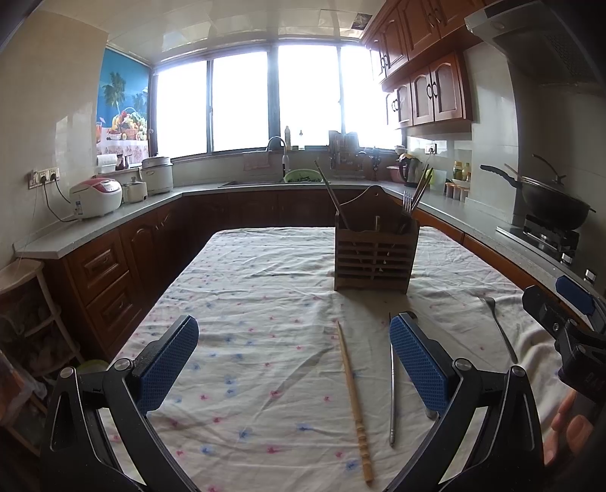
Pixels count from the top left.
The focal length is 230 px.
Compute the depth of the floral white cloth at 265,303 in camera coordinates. I'd estimate 38.6 cm.
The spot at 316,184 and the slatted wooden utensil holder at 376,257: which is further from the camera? the spot at 316,184
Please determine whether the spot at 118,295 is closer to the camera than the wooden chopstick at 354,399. Nope
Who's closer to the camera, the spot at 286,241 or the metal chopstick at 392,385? the metal chopstick at 392,385
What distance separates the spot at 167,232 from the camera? 138.7 cm.
